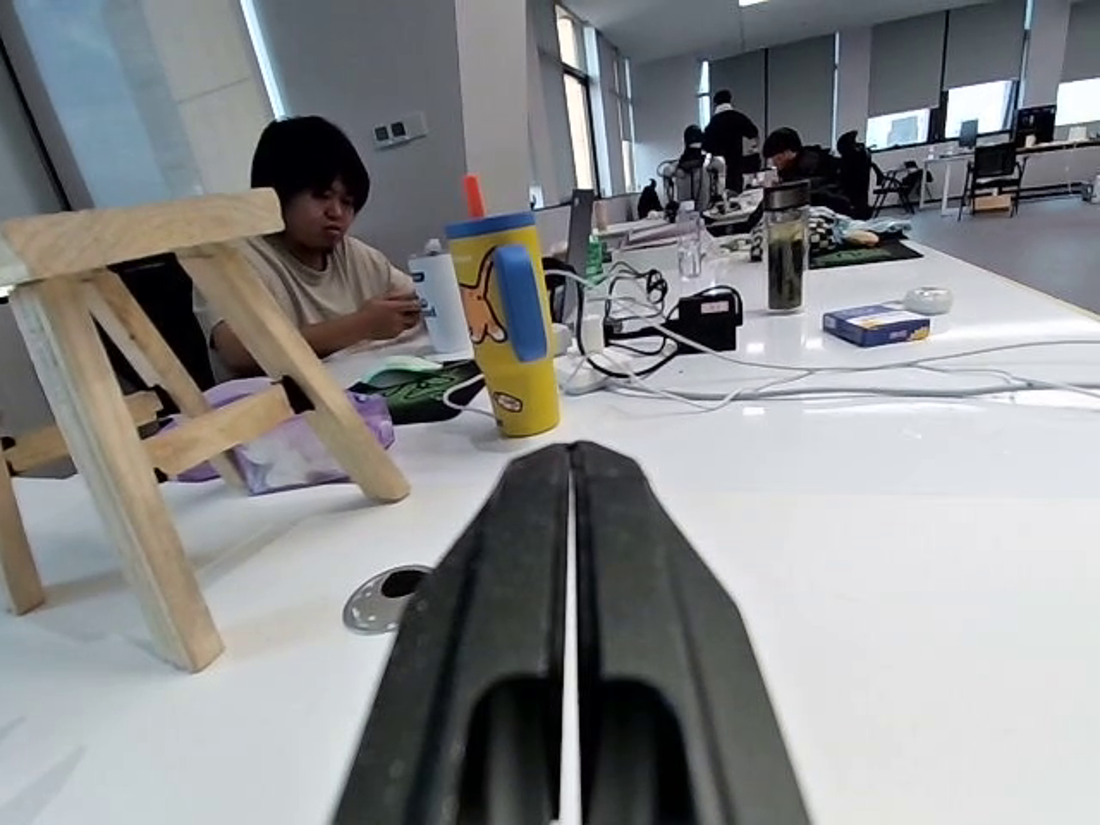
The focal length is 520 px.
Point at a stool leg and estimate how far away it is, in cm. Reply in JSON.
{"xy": [52, 310], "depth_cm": 22.3}
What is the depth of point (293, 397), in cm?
35.7
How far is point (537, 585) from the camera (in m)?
0.063
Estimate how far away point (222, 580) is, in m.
0.365
